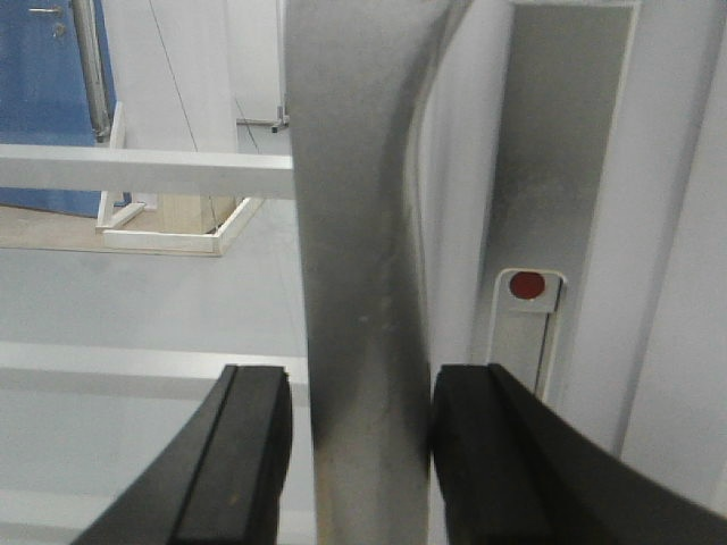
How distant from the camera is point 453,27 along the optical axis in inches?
3.08

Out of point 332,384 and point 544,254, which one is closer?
point 332,384

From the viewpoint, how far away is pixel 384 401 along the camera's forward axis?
0.322 ft

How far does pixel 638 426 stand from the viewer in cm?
23.1

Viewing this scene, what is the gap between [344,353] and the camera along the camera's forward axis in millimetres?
98

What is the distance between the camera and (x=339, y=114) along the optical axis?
82 millimetres

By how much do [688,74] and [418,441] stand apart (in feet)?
0.55

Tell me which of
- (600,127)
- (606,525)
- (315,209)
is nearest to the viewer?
(606,525)

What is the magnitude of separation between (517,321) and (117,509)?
0.17m

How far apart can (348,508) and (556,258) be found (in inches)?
5.06

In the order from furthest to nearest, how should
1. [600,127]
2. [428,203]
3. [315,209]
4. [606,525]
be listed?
[428,203] → [600,127] → [315,209] → [606,525]

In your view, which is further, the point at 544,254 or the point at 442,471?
the point at 544,254

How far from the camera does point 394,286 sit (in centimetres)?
9.7

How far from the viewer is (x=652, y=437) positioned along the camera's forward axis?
0.23m

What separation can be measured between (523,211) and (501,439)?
12.0 cm

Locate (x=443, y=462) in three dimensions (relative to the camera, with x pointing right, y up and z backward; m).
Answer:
(0.014, -0.036, -0.099)

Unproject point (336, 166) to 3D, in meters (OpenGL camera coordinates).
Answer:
(-0.004, 0.013, -0.086)

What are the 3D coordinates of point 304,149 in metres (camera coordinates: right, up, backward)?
(-0.009, 0.016, -0.084)

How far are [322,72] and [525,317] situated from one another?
16.0 cm

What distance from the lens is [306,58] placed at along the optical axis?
7.9 cm

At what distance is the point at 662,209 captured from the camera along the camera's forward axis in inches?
8.21

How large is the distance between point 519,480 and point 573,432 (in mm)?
14

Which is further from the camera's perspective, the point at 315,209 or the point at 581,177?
the point at 581,177
